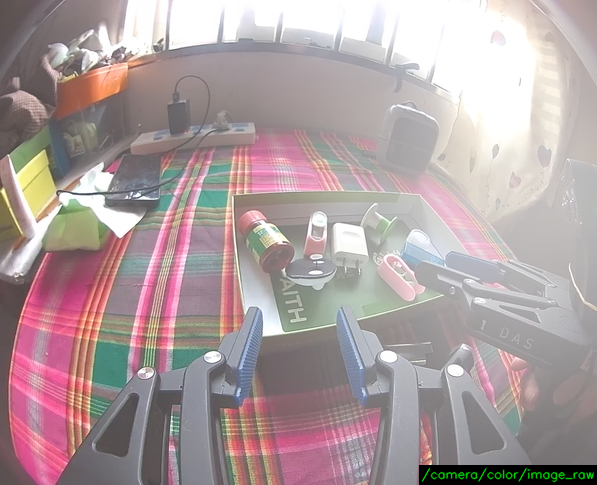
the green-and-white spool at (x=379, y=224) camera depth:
23 cm.
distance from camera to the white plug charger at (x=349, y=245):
21 cm.
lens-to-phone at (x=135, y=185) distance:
24 cm.
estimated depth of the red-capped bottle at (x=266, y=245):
18 cm.
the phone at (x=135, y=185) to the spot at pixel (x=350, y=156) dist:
38 cm.
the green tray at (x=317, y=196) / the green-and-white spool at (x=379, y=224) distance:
7 cm.
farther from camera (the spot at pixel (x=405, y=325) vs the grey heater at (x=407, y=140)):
The grey heater at (x=407, y=140).
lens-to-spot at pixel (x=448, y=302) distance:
19 cm.
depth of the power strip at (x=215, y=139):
37 cm.
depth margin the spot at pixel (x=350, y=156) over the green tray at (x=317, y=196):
18 cm.
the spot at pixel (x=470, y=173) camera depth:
49 cm.
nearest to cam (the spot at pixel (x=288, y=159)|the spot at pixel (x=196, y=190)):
The spot at pixel (x=196, y=190).
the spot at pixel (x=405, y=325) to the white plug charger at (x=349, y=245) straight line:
9 cm.
